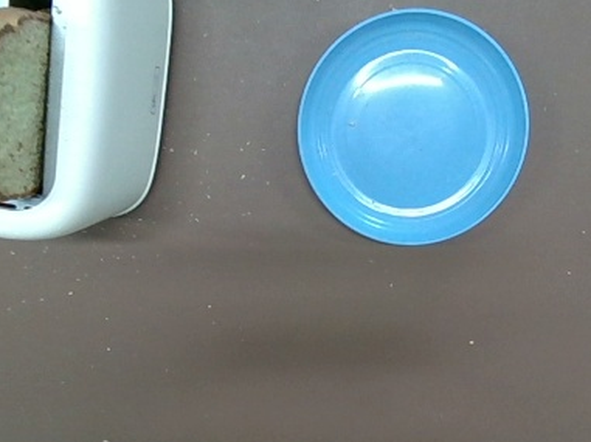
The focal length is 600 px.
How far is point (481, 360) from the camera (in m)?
0.597
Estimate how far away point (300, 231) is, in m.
0.558
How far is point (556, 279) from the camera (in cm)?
57.8
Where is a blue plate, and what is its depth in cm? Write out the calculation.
Location: (413, 126)
Edges: (413, 10), (413, 244)
Size in pixels = 244 - 10 = 234 px
True size ≈ 19.6 cm
Depth = focal length * true size / size in pixels = 600 * 19.6 / 234 = 50.3 cm
